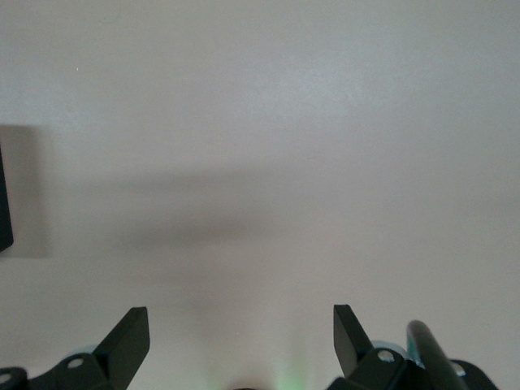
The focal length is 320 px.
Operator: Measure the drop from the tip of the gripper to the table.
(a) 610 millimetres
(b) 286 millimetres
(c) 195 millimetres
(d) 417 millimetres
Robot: d
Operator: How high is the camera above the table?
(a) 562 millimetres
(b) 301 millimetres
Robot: a
